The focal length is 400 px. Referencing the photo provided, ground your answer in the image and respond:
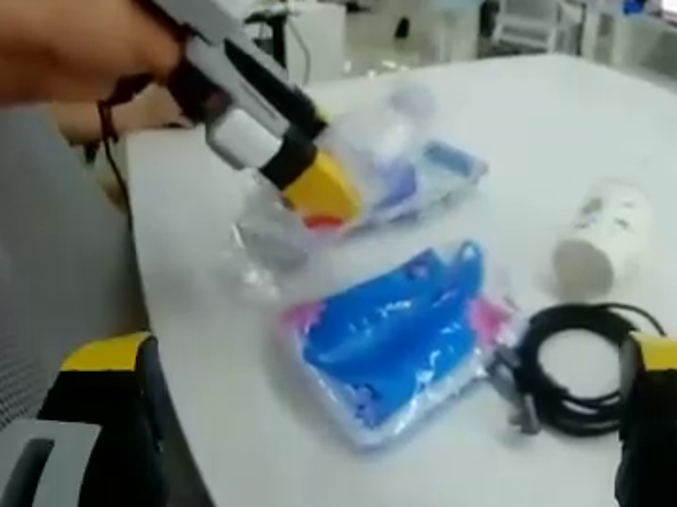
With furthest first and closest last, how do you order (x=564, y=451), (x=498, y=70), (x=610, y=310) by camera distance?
(x=498, y=70) → (x=610, y=310) → (x=564, y=451)

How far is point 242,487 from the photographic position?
17.5 centimetres

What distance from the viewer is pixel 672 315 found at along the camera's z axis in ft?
0.741

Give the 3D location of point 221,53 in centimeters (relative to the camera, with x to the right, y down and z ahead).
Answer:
(-5.9, -9.2, 16.9)

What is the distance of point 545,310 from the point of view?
25.0 cm

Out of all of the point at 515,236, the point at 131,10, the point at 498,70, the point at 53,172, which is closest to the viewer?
the point at 131,10

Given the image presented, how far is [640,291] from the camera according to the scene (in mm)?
252

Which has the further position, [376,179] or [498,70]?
[498,70]

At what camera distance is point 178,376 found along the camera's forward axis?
0.228 metres

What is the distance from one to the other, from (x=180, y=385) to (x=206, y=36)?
0.635ft

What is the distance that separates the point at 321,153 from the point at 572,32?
3603 mm

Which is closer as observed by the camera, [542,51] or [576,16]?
[542,51]

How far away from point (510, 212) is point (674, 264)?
0.556 ft

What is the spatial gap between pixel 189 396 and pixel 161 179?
0.280 meters

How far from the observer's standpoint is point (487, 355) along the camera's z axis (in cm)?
22.1

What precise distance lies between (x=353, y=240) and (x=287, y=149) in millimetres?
149

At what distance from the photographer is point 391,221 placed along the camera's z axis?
34.7 cm

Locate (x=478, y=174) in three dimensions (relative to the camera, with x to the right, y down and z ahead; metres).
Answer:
(0.133, -0.073, 0.360)

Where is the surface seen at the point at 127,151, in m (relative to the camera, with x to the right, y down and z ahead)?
(-0.293, -0.123, 0.483)

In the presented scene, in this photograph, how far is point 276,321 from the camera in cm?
26.5

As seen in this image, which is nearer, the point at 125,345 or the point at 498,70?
the point at 125,345

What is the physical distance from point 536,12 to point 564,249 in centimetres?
286.3

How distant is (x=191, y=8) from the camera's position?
14.4 centimetres
